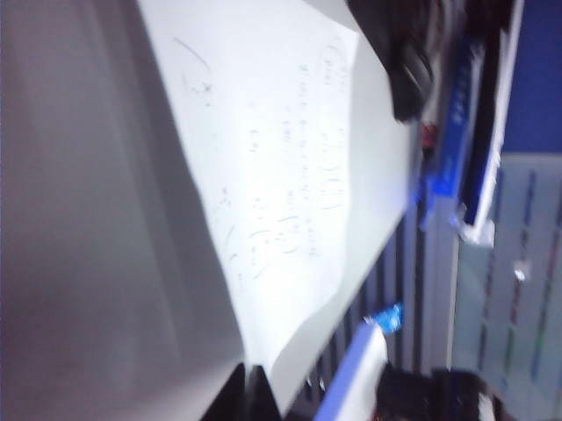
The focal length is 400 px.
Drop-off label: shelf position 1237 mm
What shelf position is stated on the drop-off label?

The drop-off label states a shelf position of 1237 mm.

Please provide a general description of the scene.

A white sheet with faint, blurry handwriting lies on a pale grey surface, with dark parts visible at the upper and lower edges of the view. To the right, there are blurred blue, white and black items, and a striped grey area lies beyond the surface.

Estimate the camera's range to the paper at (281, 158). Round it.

24 cm.

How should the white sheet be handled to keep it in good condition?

Grip it lightly and avoid creasing it.

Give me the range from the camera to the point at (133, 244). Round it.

15 cm.

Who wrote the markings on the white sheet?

The photo does not show who wrote the markings, so I cannot tell.

